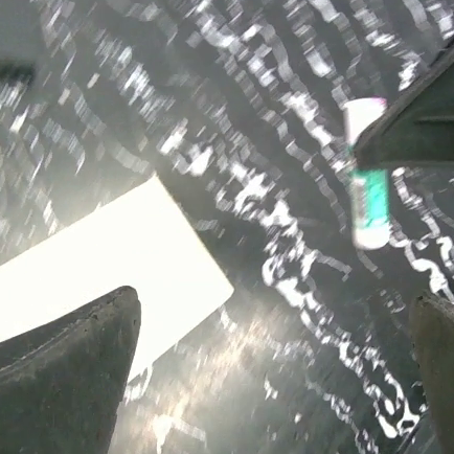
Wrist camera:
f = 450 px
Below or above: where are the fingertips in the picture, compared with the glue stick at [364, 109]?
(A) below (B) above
A
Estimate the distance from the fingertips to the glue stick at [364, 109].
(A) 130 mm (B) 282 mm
A
